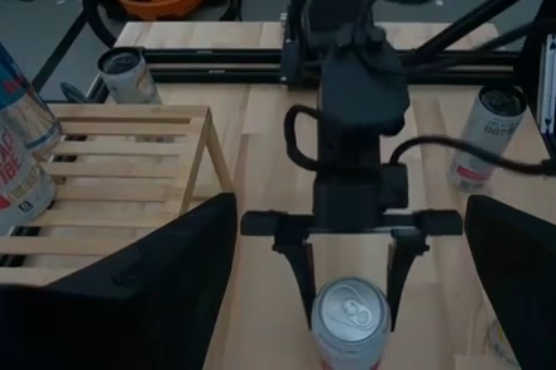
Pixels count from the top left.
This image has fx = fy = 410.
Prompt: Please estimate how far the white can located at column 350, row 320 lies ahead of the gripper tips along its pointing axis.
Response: approximately 15.7 centimeters

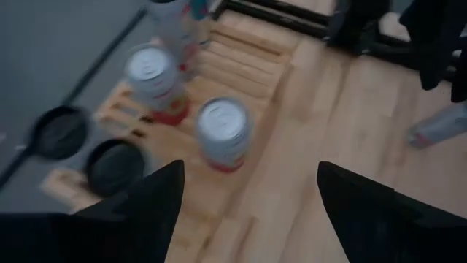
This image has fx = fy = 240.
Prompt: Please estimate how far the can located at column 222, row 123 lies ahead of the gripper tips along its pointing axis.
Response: approximately 13.5 centimeters

